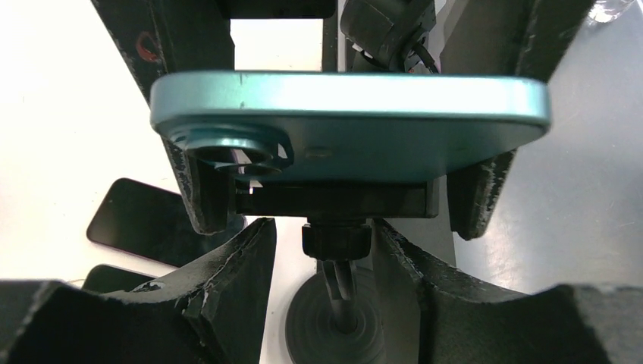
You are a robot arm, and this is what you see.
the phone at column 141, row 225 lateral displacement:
left by 7.3 in
